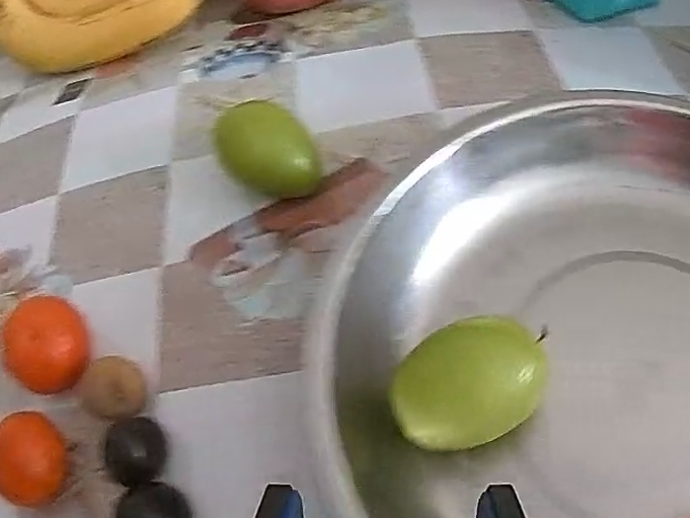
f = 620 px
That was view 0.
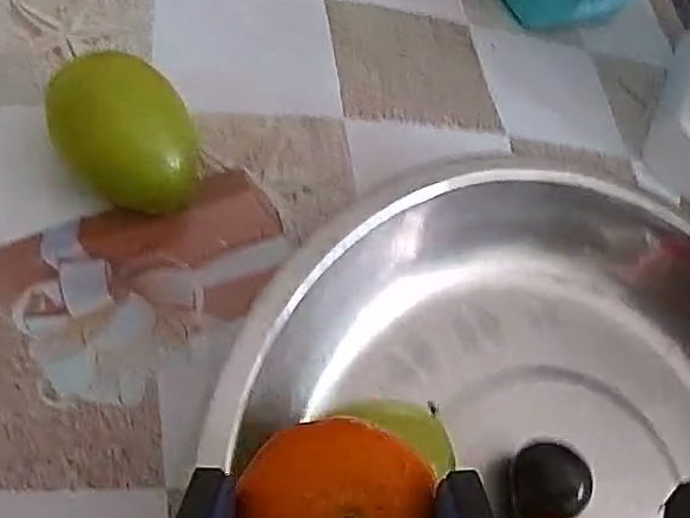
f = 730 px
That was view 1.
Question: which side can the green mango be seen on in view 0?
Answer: right

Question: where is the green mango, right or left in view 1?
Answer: left

